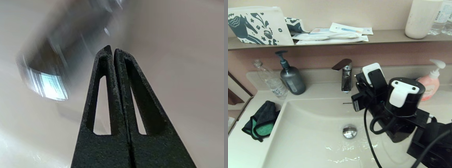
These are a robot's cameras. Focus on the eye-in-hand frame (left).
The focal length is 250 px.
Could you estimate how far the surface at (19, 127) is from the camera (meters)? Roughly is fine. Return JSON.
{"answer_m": 0.32}

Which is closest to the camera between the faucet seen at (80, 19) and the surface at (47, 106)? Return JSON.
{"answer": "faucet seen at (80, 19)"}

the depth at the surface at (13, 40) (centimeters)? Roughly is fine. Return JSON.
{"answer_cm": 30}

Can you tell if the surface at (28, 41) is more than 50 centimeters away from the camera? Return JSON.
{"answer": false}

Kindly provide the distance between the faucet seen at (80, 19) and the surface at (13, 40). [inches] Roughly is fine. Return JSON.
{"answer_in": 6}

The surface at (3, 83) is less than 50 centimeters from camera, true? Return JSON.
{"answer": true}

